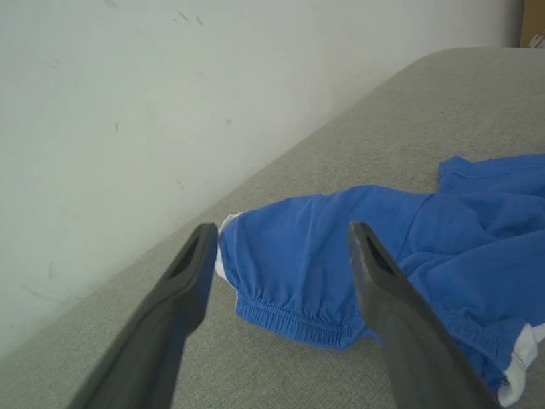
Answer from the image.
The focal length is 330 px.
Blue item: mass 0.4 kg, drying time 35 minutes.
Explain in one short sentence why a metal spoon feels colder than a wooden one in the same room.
Metal conducts heat away from your hand faster than wood does.

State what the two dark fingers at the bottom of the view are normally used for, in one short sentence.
They are used for gripping and holding objects.

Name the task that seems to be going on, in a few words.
Picking up or folding clothing.

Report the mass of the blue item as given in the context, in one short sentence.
The blue item has a mass of 0.4 kg.

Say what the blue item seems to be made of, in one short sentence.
It seems to be made of soft fabric.

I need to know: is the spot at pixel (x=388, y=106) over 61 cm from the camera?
no

